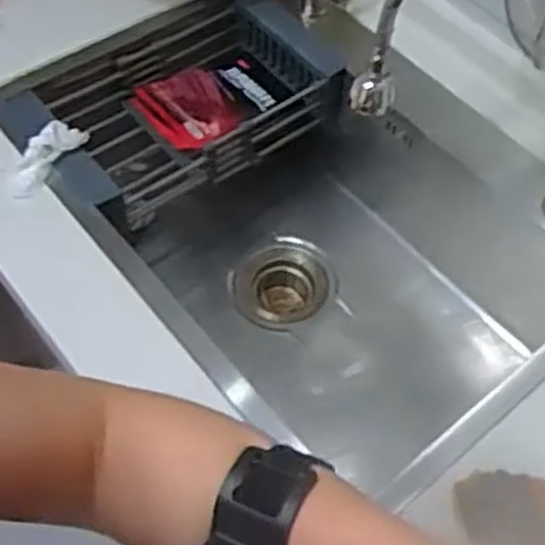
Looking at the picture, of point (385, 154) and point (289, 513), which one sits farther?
point (385, 154)

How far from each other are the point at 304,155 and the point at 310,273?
18.2cm

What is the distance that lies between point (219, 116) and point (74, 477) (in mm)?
692

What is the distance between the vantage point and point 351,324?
1.011 metres

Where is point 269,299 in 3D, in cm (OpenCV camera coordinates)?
(-0.3, 3.5, 108.0)

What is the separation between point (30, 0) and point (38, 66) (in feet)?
0.382

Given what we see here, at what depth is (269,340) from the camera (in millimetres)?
1023

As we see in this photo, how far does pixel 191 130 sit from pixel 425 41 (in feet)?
1.004

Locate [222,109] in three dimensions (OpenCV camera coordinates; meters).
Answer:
(-0.062, -0.203, 1.012)

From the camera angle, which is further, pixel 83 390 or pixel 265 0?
pixel 265 0

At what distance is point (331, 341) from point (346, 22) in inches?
15.77

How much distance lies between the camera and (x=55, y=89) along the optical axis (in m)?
0.954

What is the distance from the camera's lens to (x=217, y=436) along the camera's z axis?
0.384 meters

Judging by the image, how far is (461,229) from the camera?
1.014m

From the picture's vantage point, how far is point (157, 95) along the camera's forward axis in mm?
1006

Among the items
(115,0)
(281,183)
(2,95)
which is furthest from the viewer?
(281,183)

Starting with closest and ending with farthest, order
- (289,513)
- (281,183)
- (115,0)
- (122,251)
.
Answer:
(289,513) < (122,251) < (115,0) < (281,183)

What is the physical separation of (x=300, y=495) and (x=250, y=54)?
0.820 metres

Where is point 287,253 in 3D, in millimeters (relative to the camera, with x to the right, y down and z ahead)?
(19, -25, 1050)

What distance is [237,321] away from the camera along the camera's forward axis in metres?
1.036

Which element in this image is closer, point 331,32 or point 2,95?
point 2,95

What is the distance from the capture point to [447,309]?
1021 millimetres

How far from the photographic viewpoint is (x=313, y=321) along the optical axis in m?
1.008
